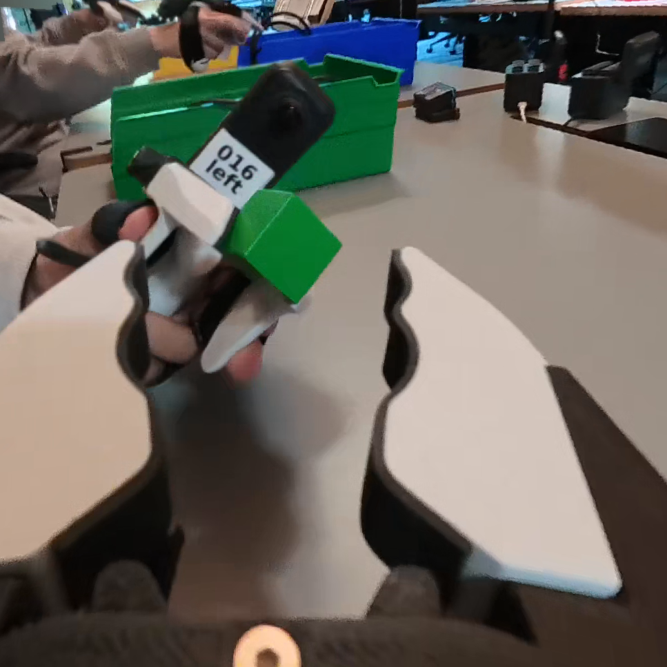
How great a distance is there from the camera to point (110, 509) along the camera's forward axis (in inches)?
2.65

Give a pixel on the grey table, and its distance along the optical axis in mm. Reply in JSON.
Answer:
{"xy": [612, 334], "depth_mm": 322}

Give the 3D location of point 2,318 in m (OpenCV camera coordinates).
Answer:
(-0.189, -0.010, 0.295)

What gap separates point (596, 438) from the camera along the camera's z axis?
8.6 centimetres

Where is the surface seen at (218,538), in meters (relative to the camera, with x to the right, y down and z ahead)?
(-0.048, 0.078, 0.225)

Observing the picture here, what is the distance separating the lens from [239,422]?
278 mm

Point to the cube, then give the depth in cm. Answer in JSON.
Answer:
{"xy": [285, 247], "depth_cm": 16.6}

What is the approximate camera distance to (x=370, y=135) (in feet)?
1.781

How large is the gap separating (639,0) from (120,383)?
100.36 inches

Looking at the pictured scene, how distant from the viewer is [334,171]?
55.1 cm

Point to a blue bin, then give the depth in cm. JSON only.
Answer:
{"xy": [332, 40], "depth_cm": 87.9}

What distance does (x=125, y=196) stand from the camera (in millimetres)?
488

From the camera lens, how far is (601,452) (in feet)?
0.275

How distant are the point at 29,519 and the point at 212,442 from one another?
0.206 meters

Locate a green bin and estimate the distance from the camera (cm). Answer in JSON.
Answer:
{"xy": [354, 140], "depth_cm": 53.8}

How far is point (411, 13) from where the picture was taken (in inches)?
63.92
